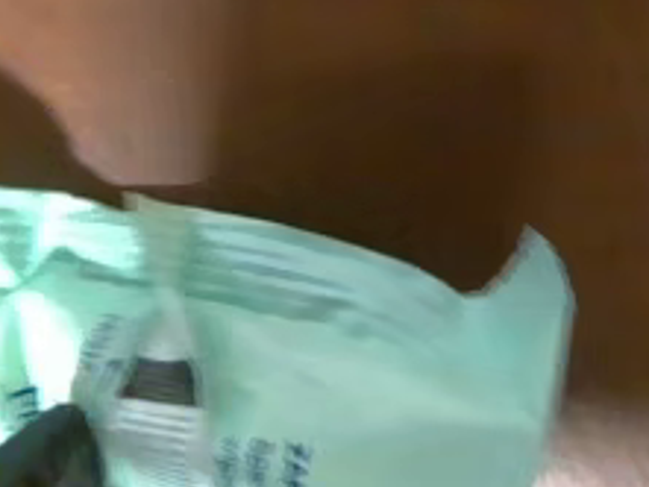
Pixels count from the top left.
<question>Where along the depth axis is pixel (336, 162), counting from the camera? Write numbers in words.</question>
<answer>Four inches</answer>
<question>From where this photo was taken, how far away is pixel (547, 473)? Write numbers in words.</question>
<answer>Four inches</answer>
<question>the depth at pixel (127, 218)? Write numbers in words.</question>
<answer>Four inches</answer>
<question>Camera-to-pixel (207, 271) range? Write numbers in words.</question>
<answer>Four inches</answer>
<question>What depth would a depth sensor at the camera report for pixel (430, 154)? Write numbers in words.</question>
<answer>Four inches</answer>
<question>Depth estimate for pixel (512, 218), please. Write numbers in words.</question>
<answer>Four inches</answer>
